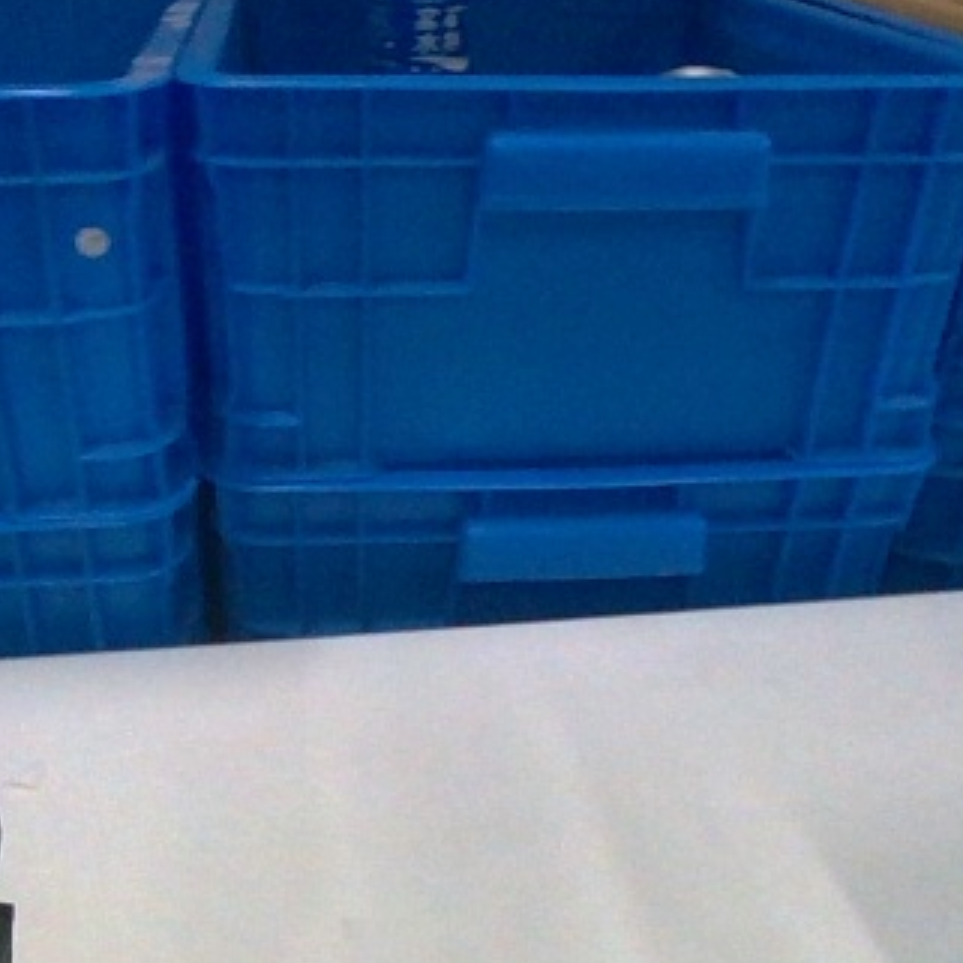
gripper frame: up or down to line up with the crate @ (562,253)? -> down
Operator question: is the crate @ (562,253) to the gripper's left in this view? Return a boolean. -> false
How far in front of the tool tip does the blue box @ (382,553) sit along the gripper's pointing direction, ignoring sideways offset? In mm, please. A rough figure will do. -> 364 millimeters
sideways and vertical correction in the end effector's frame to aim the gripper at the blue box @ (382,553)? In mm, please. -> left 11 millimeters / down 197 millimeters
